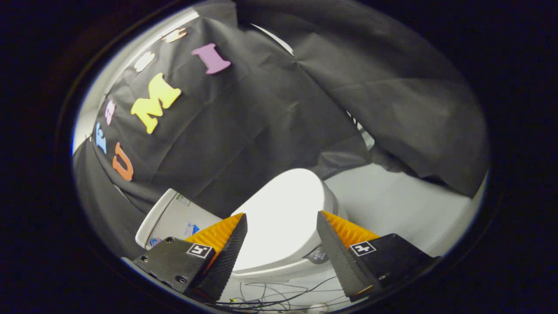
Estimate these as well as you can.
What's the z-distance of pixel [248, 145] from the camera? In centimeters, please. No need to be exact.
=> 93 cm.
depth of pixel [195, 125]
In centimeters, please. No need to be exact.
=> 74 cm.
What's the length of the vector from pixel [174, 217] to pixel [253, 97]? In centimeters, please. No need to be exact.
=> 86 cm.
